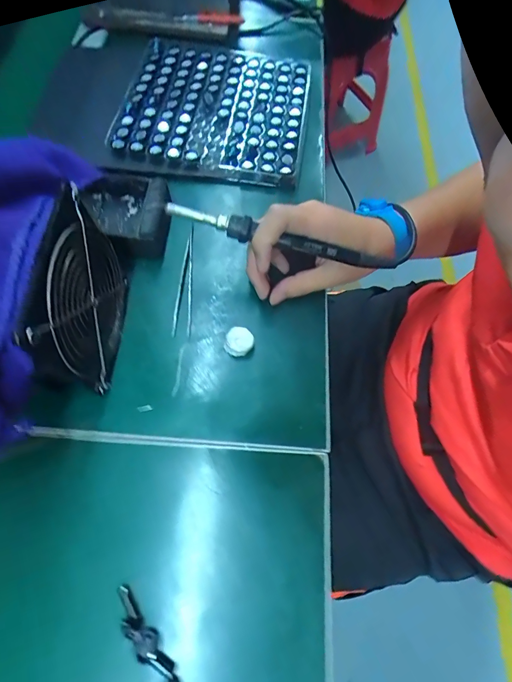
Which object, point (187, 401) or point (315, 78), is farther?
point (315, 78)

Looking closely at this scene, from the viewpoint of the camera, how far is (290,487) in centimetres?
28.9

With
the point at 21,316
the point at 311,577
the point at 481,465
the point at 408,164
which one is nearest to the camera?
the point at 21,316

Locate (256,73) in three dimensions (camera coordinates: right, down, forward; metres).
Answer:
(0.000, -0.337, 0.459)

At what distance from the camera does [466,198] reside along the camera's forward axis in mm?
385

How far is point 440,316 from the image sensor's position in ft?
1.275

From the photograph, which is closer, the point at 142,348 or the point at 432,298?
the point at 142,348

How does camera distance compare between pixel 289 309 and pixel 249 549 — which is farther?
pixel 289 309

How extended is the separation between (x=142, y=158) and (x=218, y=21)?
0.260 meters

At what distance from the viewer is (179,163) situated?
0.402m

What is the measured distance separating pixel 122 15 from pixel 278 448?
507 mm

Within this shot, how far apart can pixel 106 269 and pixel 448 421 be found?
1.110 feet

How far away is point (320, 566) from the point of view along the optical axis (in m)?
0.266

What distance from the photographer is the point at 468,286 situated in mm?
387

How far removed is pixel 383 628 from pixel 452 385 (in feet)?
2.091

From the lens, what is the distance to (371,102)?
4.026ft

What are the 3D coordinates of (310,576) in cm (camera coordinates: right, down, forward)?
(4.0, 17.1, 26.4)

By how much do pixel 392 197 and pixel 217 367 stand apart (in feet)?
5.077

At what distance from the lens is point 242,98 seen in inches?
17.31

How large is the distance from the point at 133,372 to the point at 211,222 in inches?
5.74

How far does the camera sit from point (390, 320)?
0.514m

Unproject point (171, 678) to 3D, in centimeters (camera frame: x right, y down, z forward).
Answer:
(-5.4, 21.8, 23.5)

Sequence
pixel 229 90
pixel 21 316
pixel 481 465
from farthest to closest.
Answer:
pixel 229 90, pixel 481 465, pixel 21 316
